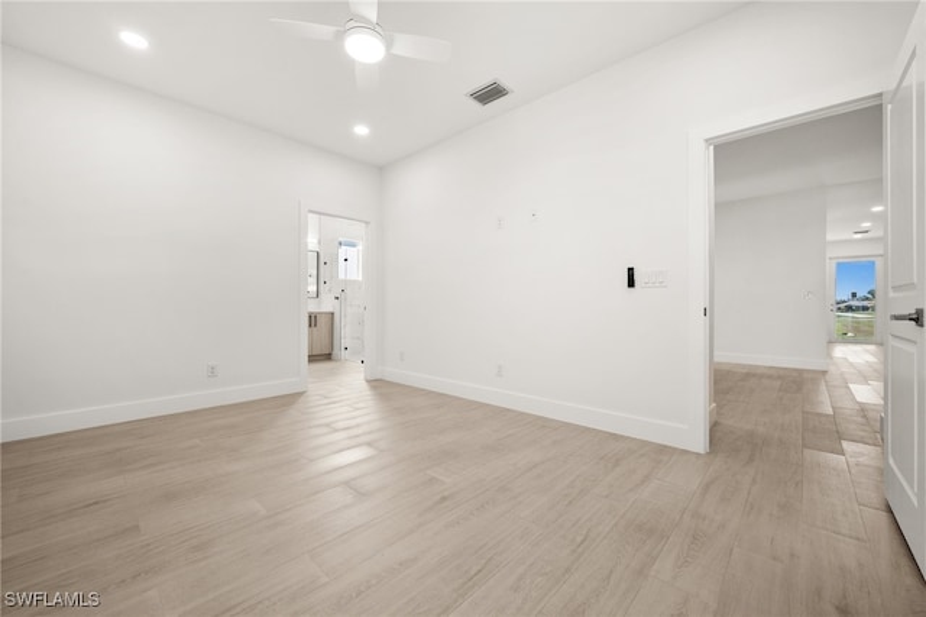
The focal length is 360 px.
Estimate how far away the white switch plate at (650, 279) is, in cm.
268.8
